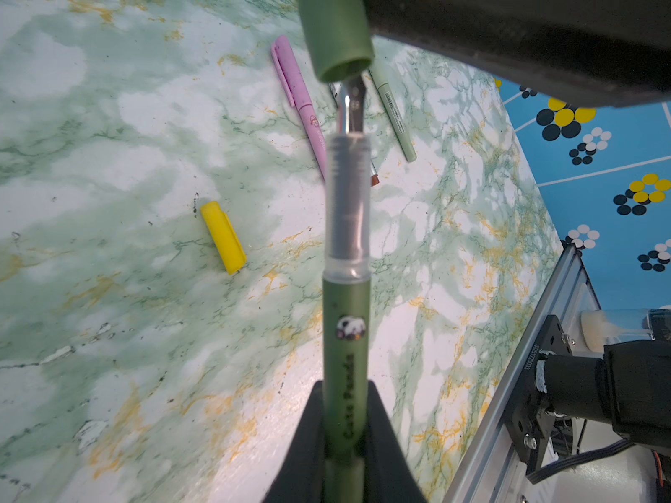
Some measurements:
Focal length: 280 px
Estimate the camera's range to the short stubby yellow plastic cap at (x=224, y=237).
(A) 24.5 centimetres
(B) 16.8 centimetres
(B) 16.8 centimetres
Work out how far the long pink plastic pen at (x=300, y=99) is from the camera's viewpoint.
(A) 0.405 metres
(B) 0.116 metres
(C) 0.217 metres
(C) 0.217 metres
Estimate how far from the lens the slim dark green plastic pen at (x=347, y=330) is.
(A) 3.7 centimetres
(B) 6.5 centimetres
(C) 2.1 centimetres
(B) 6.5 centimetres
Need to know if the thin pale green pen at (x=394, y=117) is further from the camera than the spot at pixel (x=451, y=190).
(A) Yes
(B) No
(B) No
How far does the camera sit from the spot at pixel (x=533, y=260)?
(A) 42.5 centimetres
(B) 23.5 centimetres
(A) 42.5 centimetres
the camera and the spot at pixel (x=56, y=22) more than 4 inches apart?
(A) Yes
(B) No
(A) Yes
